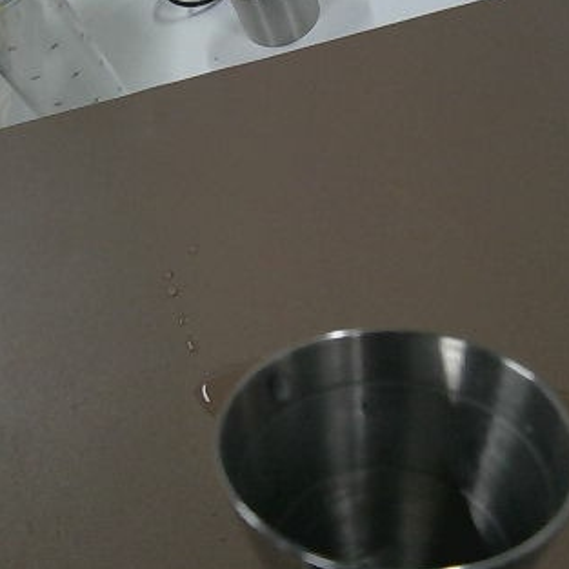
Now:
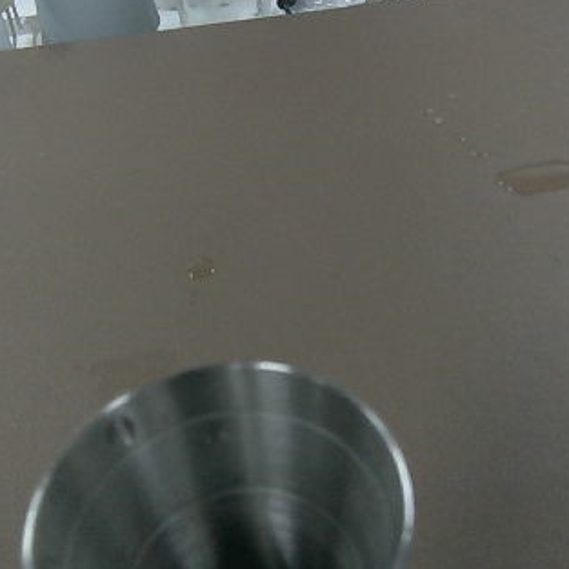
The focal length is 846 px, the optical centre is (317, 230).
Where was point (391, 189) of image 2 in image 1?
[109, 398]
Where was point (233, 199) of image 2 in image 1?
out of view
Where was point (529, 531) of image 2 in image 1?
out of view
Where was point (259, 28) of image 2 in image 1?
[50, 132]
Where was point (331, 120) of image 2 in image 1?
[82, 289]
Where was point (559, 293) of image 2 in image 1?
[210, 557]
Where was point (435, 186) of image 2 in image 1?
[148, 394]
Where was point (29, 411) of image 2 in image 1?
out of view
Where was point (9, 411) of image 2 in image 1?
out of view
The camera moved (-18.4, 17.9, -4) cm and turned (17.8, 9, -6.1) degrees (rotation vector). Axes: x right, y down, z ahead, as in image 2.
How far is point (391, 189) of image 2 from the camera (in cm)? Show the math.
Same point in image 1: (109, 398)
Lens distortion: small
Without the rotation = (109, 398) rotated by (-17.8, -9, 6.1) degrees = (-111, 683)
Parallax in x = -111 - 391 = -502 px
Pixels from centre = -111 - 317 = -428 px
Depth = (focal length · move right - pixels from centre · move ahead) / parallax = (846 · (-18.4) - (-428) · (-4)) / (-502) = (-15566.4 - 1712) / (-502) = -17278.4 / (-502) = 34.4 cm
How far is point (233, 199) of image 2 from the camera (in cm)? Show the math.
Same point in image 1: out of view, so can't triangulate
Estimated depth ≈ 34.8 cm
